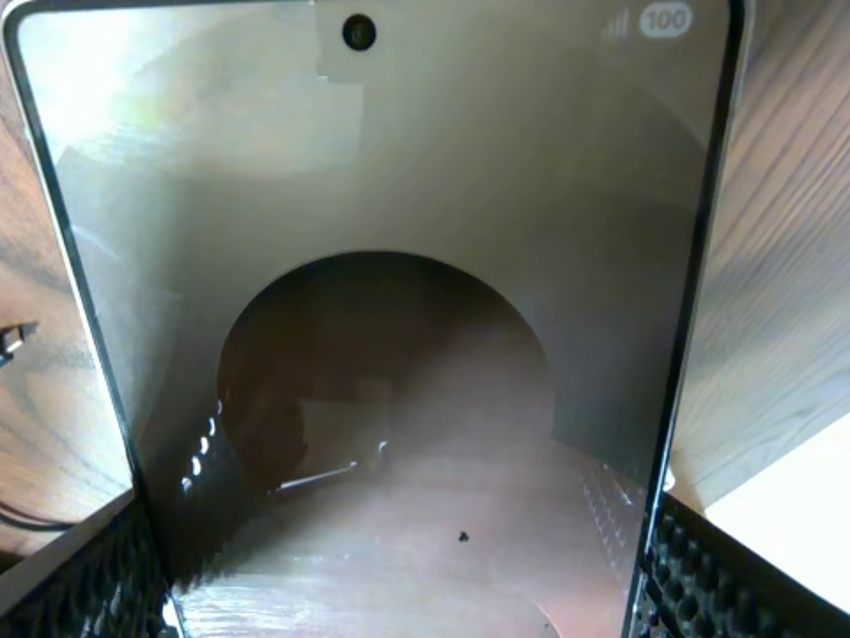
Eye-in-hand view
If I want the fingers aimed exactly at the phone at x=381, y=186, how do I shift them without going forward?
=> Left by 0.3 centimetres, up by 5.6 centimetres
